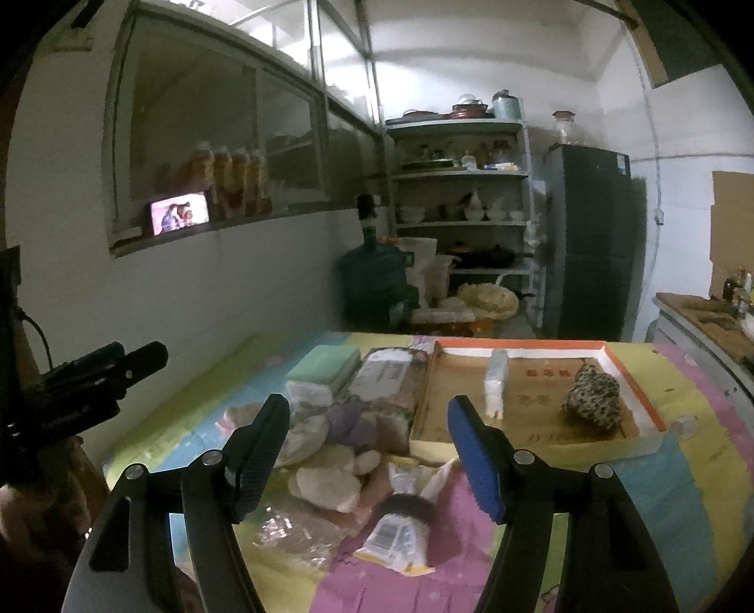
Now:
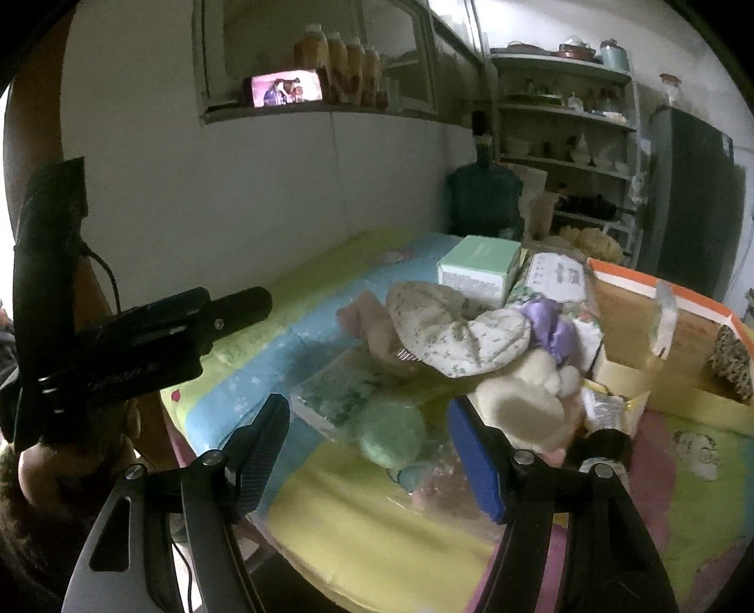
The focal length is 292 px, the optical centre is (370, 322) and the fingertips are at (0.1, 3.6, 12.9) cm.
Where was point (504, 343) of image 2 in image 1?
[302, 444]
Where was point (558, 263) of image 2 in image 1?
[386, 360]
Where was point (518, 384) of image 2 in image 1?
[320, 469]
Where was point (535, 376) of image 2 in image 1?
[334, 462]
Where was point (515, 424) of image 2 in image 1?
[316, 496]
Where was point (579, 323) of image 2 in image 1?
[383, 415]
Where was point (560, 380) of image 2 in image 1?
[357, 463]
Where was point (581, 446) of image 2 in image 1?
[380, 506]
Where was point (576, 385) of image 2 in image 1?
[375, 464]
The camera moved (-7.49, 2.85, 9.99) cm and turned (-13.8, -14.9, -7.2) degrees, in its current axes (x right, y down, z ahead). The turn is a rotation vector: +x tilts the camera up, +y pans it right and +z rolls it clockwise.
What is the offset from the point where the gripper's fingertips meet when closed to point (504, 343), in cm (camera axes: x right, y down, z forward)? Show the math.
Match in image 1: (302, 444)
Lens distortion: too large to triangulate
Depth ≈ 14.2 cm
Right of the camera ≈ 7.1 cm
Down from the camera ≈ 1.1 cm
From the fingertips = (right, down, depth) - fingertips = (7.1, 1.1, 14.2) - (0.1, 3.6, 12.9) = (7.0, -2.5, 1.3) cm
Would the fingertips close on that exact spot? no
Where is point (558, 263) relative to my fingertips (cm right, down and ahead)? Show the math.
Match in image 1: (386, 360)
Lens distortion: too large to triangulate
Depth ≈ 24.1 cm
Right of the camera ≈ 18.6 cm
Down from the camera ≈ -5.8 cm
From the fingertips = (right, down, depth) - fingertips = (18.6, -5.8, 24.1) - (0.1, 3.6, 12.9) = (18.5, -9.4, 11.2) cm
Would the fingertips close on that exact spot? no
